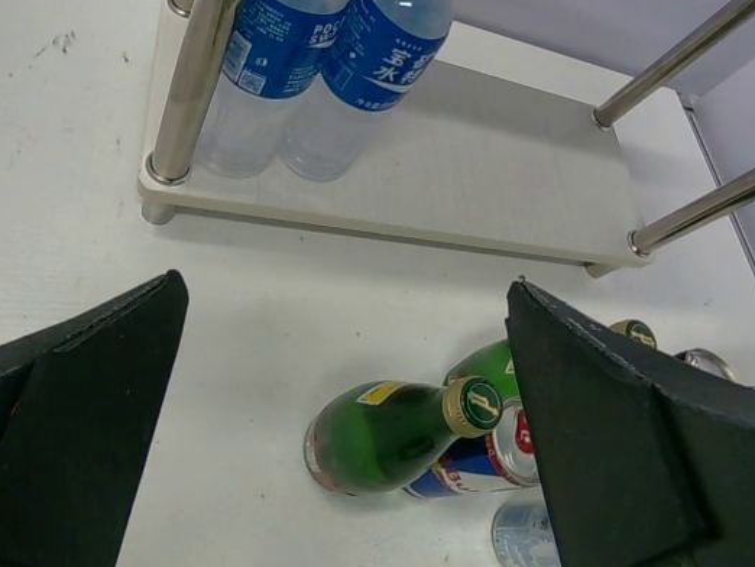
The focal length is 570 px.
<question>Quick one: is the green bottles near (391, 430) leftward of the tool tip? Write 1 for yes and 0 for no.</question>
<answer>0</answer>
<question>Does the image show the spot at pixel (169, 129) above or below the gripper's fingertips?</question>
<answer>above</answer>
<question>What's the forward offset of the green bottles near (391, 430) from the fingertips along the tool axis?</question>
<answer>3.1 cm</answer>
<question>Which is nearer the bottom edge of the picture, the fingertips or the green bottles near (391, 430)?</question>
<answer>the green bottles near (391, 430)</answer>
